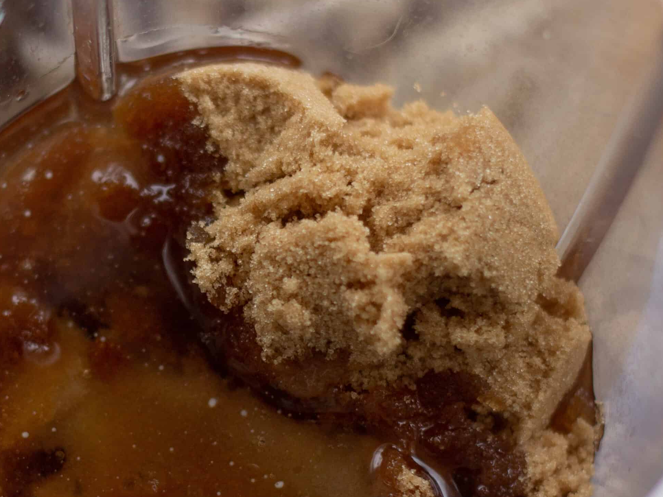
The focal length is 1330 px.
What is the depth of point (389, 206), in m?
0.149
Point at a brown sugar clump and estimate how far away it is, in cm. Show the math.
Location: (396, 256)
Opposite edges: (192, 70), (592, 442)
Size in the image = √((592 − 192)² + (442 − 70)²) = 546 px
True size ≈ 6.2 cm
Depth = focal length × true size / size in the image = 1330 × 6.2 / 546 = 15.1 cm
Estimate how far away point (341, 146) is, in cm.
15.4
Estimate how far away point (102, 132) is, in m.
0.172
